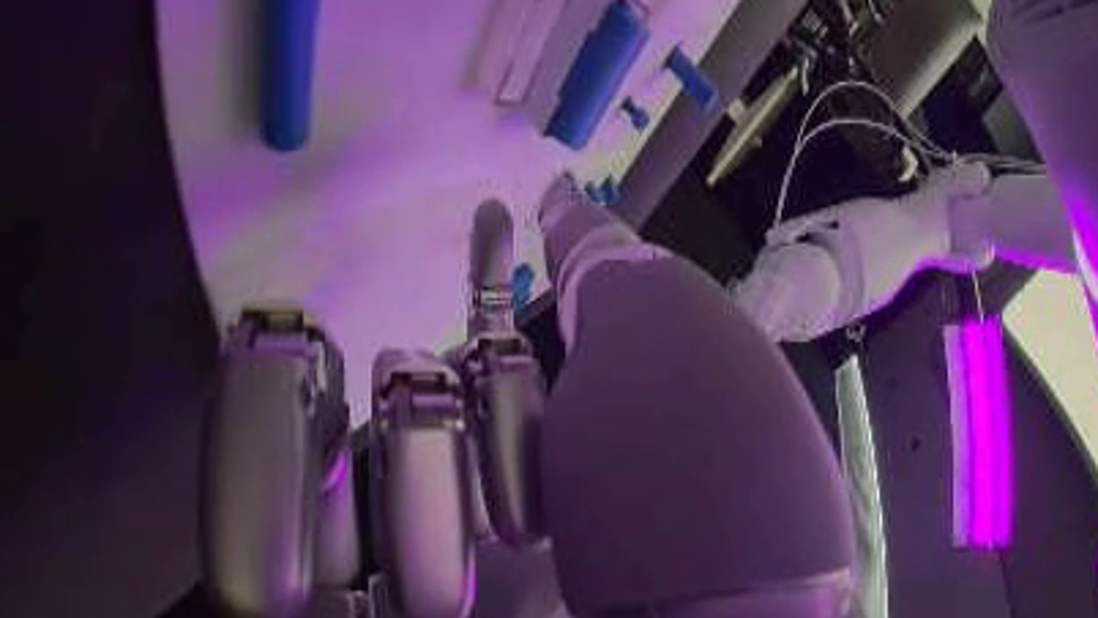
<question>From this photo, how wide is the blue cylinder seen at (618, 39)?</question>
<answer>Probably around 0.022 m.</answer>
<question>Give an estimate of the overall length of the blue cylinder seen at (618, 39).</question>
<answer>It measures roughly 0.062 m.</answer>
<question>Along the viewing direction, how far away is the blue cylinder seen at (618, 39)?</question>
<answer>0.138 m, roughly.</answer>
